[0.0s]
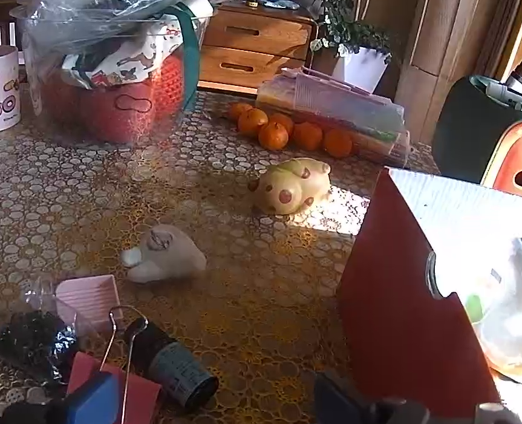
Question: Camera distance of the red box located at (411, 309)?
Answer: 21.6 cm

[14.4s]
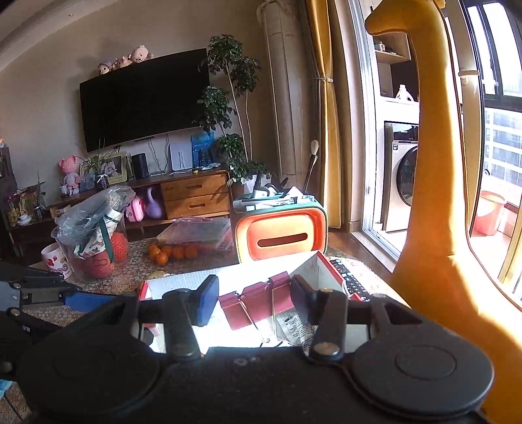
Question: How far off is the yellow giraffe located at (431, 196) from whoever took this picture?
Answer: 45.6 cm

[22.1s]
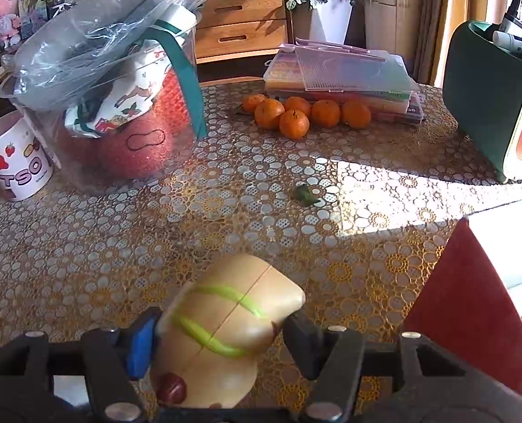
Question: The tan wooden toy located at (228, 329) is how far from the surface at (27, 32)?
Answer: 213.1 cm

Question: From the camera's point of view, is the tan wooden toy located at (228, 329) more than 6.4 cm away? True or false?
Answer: True

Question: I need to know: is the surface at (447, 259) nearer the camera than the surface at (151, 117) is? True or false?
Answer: True

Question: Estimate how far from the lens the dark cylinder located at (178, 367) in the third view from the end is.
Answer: 22.4 cm

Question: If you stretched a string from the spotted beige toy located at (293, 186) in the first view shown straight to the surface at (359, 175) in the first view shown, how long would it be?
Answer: 15.7 cm

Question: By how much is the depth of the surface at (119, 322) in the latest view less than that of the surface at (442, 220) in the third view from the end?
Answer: 6.3 cm

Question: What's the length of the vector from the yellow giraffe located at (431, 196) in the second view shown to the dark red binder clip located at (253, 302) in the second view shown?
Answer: 53.0 cm

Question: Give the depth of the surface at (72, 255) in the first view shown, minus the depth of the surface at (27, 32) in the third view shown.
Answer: -109.7 cm

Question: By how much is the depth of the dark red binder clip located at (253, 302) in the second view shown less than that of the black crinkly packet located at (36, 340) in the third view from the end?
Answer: 8.2 cm

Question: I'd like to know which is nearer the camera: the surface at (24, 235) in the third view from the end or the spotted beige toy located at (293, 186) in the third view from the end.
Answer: The surface at (24, 235) in the third view from the end

